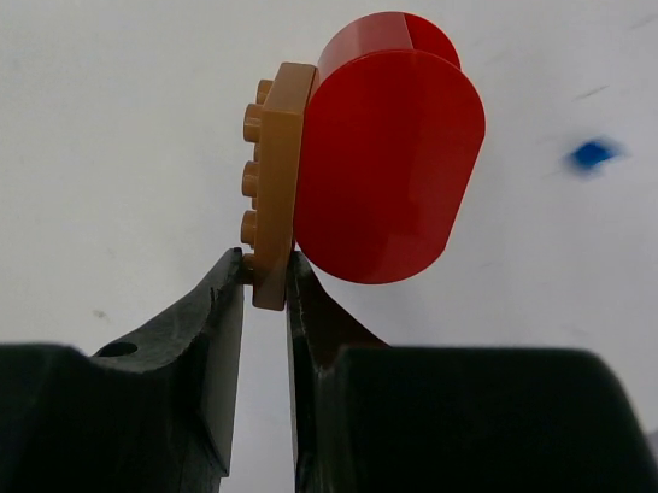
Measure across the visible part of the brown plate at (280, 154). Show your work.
Actual size ≈ 6.8 cm
Edges: (253, 295), (284, 63)
Size in pixels = √((284 − 253)² + (295 − 63)²) = 234 px
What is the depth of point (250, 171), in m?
0.125
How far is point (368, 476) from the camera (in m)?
0.029
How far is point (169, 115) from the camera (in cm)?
22.0
